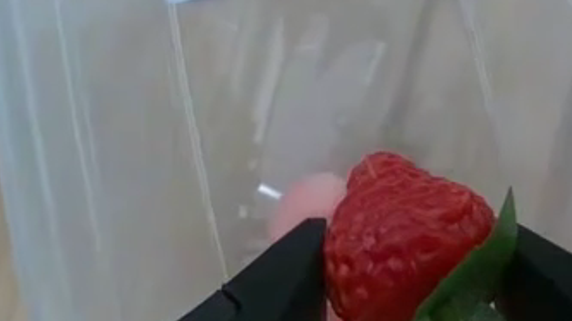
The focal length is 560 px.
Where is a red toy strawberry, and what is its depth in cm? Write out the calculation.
Pixel: (419, 251)
Edges: (330, 300), (489, 306)
Size in pixels = √((489 − 330)² + (306 − 300)²) = 159 px
Actual size ≈ 2.7 cm
Depth = focal length × actual size / size in pixels = 560 × 2.7 / 159 = 9.5 cm
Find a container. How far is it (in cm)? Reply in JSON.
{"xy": [201, 71], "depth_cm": 15.4}
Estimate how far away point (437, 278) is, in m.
0.09
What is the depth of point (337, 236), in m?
0.09
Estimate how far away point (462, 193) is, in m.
0.10
